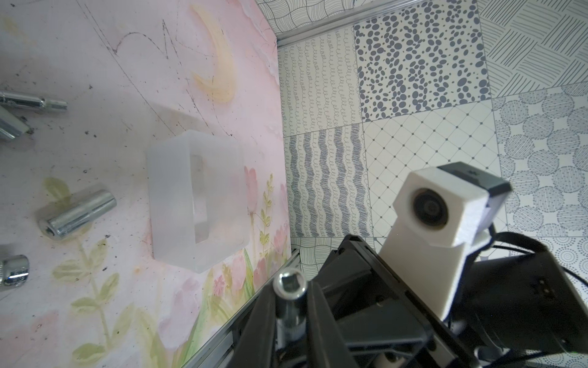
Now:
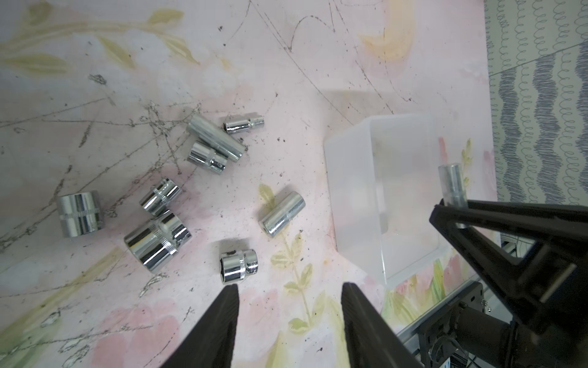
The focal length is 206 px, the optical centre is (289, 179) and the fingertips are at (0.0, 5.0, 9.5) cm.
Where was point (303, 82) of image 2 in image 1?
[127, 87]
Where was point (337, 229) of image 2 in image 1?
[155, 235]
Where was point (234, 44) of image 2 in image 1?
[30, 12]
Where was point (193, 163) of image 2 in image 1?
out of view
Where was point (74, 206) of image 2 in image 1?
out of view
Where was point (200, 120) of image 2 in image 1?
out of view
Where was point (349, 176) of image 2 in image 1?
[171, 184]
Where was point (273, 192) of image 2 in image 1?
[69, 189]
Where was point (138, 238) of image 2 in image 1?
out of view
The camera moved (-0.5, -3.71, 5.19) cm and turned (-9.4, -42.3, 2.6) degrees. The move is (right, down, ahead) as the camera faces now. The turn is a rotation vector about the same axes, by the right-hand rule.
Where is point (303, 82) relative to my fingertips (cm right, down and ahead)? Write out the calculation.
In image 1: (127, 87)
Lens distortion: small
With the camera's turn undone = (127, 87) rotated by (9.4, 42.3, -2.6) degrees = (296, 73)
Disparity in y = 73 - 82 = -9 px, too small to triangulate
Estimated depth: about 23.0 cm
Right of the camera: about 1.5 cm
Down from the camera: about -10.1 cm
From the fingertips = (right, down, depth) - fingertips = (1.5, -10.1, 23.0) - (0.0, 5.0, 9.5) = (1.5, -15.1, 13.5) cm
If I closed now, would that point be between the fingertips? no
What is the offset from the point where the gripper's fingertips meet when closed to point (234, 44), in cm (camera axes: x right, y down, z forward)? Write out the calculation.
In image 1: (30, 12)
Lens distortion: small
With the camera's turn undone = (30, 12) rotated by (9.4, 42.3, -2.6) degrees = (241, 41)
Disparity in x = 241 - 234 = 7 px, too small to triangulate
Estimated depth: about 19.4 cm
Right of the camera: about -5.2 cm
Down from the camera: about -11.9 cm
From the fingertips = (right, down, depth) - fingertips = (-5.2, -11.9, 19.4) - (0.0, 5.0, 9.5) = (-5.2, -16.9, 9.9) cm
If I closed now, would that point be between the fingertips? no
